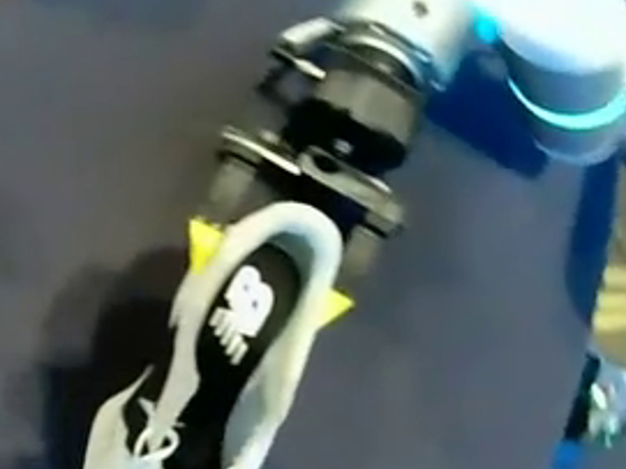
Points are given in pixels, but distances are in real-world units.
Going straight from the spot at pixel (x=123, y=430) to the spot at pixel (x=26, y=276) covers 5.3 inches.
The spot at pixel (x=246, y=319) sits 12.4 inches from the camera.
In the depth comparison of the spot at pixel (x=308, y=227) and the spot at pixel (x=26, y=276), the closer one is the spot at pixel (x=308, y=227).
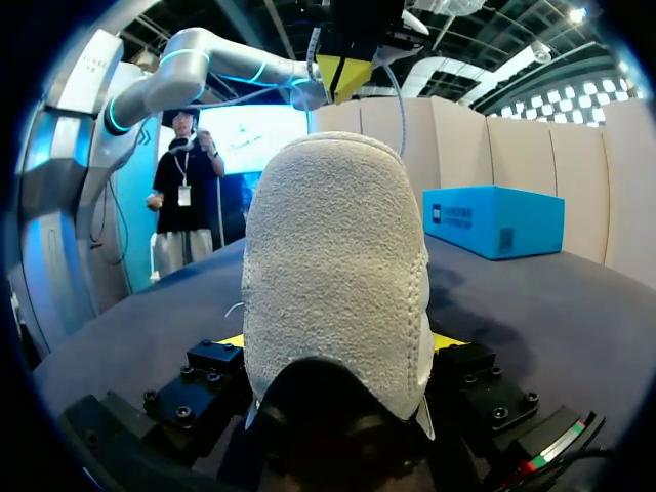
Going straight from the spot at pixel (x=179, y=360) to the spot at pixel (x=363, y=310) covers 6.5 inches.
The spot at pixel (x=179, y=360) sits 4.8 inches from the camera.
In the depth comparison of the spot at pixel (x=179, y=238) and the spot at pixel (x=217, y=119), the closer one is the spot at pixel (x=179, y=238).
